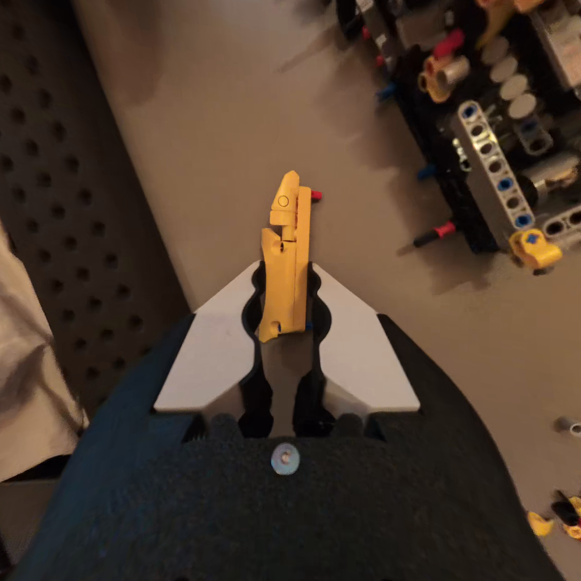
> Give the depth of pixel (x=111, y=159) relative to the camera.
0.157m
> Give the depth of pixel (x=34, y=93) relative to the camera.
0.153m
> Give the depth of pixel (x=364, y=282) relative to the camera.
0.150m
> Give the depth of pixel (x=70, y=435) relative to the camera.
0.247m
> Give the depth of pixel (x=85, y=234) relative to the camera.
0.157m
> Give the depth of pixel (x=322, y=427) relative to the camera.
0.165m
